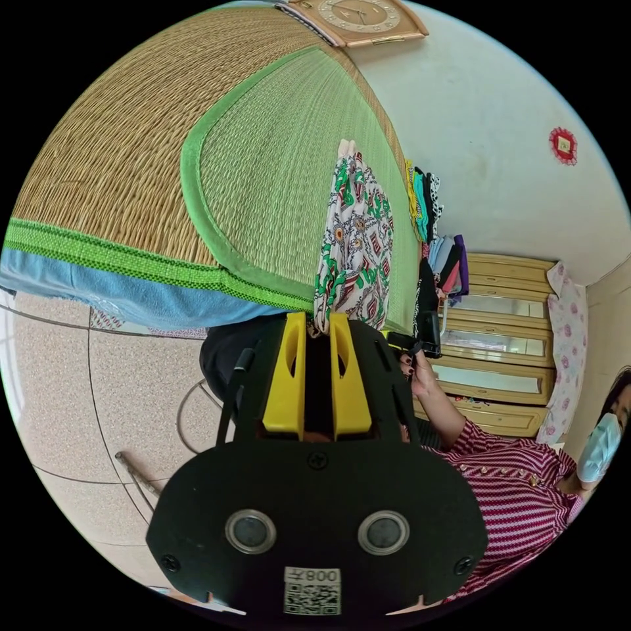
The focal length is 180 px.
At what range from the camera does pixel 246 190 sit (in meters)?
0.144

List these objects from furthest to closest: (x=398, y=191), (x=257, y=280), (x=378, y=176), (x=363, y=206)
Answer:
(x=398, y=191) → (x=378, y=176) → (x=363, y=206) → (x=257, y=280)

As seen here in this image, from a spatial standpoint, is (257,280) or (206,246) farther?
(257,280)

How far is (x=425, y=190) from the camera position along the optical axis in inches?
33.45

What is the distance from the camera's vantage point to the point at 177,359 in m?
0.623

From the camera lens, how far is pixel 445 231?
1.487m

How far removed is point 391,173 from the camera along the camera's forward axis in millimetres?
591

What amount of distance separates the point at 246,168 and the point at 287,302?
15.1cm

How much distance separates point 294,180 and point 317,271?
12.7 centimetres

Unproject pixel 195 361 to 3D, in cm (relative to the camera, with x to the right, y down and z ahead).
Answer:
(-54.6, 17.6, 68.9)

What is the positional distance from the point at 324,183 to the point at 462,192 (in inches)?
59.97

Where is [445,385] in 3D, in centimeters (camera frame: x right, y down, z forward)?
(142.6, 72.6, 171.3)

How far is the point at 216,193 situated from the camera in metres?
0.120

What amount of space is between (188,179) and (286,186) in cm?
12.2

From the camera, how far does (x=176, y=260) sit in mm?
106

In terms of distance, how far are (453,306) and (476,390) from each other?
0.967 meters

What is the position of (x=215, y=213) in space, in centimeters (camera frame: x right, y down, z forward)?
(-8.6, -8.9, 12.2)

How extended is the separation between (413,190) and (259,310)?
4.008 ft

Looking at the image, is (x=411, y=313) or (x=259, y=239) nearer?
(x=259, y=239)

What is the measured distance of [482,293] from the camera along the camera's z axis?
153.1 centimetres

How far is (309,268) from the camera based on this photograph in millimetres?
226

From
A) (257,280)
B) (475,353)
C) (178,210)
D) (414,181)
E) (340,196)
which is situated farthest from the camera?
(475,353)

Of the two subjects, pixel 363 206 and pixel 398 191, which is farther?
pixel 398 191
